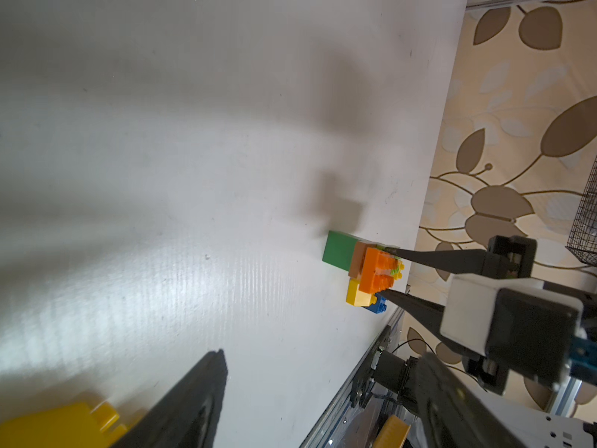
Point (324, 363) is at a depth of 0.33m.
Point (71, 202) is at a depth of 0.10m.
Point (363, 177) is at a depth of 0.30m.
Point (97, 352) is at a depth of 0.12m.
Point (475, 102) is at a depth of 0.60m.
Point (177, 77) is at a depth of 0.12m.
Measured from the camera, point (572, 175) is 0.51m away.
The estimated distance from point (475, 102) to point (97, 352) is 0.80m.
